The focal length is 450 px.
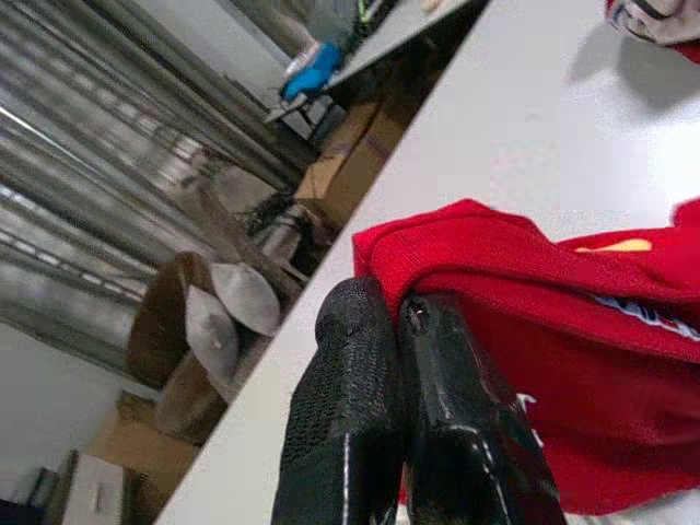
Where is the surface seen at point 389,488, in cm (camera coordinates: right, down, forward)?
(0.5, 3.3, 6.3)

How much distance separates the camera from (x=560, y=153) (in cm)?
41.8

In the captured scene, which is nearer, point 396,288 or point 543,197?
point 396,288

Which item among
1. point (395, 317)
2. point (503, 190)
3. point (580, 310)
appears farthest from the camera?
point (503, 190)

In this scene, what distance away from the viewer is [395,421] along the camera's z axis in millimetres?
61

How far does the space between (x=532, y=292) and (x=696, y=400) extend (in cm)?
8.3

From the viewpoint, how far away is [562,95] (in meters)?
0.462

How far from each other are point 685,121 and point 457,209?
1.065ft

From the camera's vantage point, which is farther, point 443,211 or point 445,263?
point 443,211

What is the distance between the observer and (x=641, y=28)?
0.362 meters

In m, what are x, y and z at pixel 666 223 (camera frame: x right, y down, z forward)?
(0.216, -0.026, 0.300)

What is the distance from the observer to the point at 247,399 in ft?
2.119

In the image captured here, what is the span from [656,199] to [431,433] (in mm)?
339

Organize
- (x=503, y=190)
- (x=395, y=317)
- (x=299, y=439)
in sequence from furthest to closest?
(x=503, y=190) → (x=395, y=317) → (x=299, y=439)

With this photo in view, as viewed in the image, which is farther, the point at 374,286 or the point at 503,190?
the point at 503,190

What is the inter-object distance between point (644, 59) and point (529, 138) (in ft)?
0.383

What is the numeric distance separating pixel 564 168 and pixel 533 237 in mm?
333

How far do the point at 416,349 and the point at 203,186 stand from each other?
1.319 metres

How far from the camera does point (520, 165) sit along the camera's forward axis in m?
0.455

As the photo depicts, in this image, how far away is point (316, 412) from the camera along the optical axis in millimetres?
62

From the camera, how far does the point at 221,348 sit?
1.311 meters

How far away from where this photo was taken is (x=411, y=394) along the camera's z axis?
0.065 metres

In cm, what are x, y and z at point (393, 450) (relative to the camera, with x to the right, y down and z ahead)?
(0.6, 2.6, 6.1)
